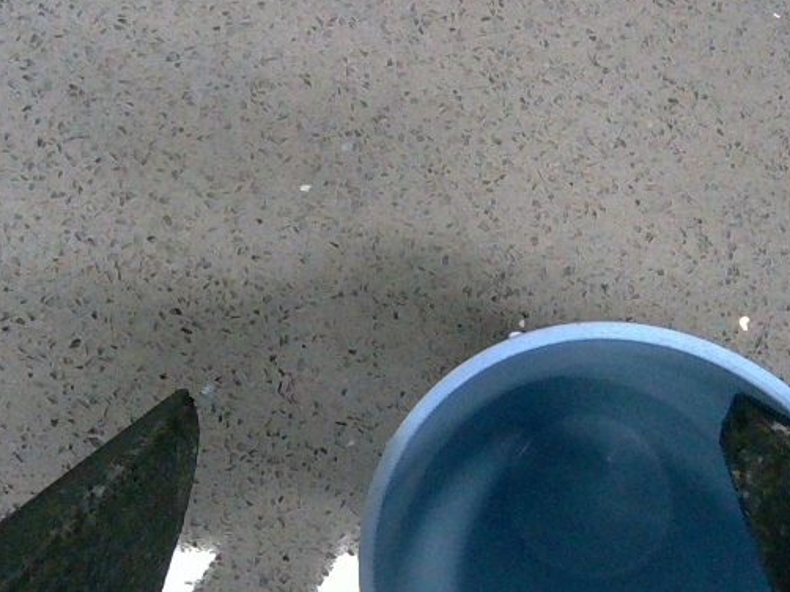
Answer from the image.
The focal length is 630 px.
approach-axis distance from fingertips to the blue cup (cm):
4.4
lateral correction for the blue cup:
right
